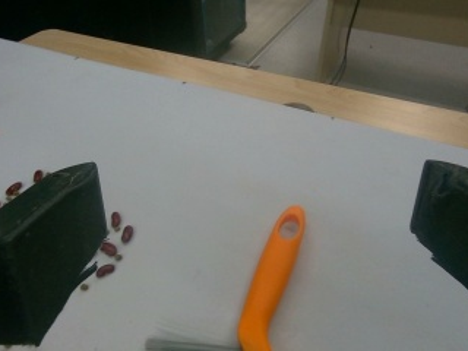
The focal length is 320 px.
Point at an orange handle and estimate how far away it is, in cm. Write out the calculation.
Location: (269, 281)
Endpoints: (255, 273), (287, 282)
Apparent size = √((287 - 255)² + (282 - 273)²) = 33 px
Real size ≈ 2.3 cm
Distance = focal length · real size / apparent size = 320 · 2.3 / 33 = 22.3 cm
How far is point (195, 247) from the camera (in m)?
0.254
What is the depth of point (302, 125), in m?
0.362
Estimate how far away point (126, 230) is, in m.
0.264
